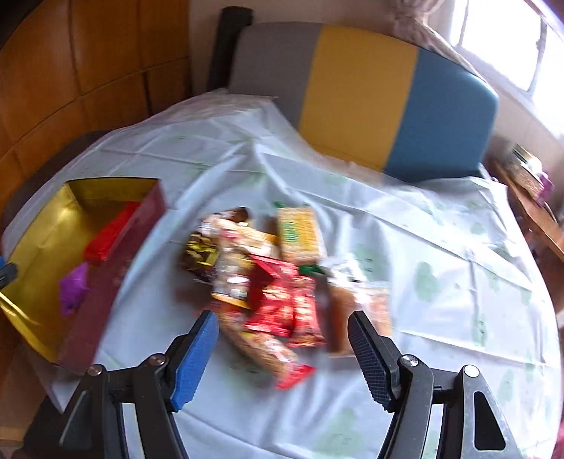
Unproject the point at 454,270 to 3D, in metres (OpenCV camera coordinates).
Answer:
(0.278, 0.058, 0.289)

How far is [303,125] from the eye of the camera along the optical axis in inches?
34.15

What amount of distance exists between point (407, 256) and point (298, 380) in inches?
9.03

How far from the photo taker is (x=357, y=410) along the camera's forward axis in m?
0.163

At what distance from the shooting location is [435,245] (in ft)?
1.046

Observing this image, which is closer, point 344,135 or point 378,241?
point 378,241

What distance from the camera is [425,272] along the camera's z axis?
281 mm

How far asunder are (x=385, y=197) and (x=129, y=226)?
400mm

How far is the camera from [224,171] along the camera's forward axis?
1.262 ft

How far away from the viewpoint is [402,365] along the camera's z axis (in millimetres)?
62

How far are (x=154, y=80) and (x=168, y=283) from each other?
1302 mm

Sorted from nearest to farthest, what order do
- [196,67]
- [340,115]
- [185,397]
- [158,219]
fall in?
[185,397] → [158,219] → [340,115] → [196,67]

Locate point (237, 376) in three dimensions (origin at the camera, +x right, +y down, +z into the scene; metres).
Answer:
(-0.042, 0.137, 0.181)

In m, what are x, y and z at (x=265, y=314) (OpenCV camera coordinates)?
(-0.015, 0.076, 0.198)

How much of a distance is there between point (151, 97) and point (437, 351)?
1.517 meters

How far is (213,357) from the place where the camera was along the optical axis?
0.625 feet

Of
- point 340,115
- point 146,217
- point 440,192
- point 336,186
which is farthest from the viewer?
point 340,115

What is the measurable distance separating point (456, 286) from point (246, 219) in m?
0.322

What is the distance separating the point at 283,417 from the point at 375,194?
36.5 centimetres

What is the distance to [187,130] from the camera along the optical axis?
1.686 feet

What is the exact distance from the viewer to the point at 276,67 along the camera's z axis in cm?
77.9

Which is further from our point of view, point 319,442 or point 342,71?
point 342,71

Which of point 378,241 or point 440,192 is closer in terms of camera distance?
point 378,241
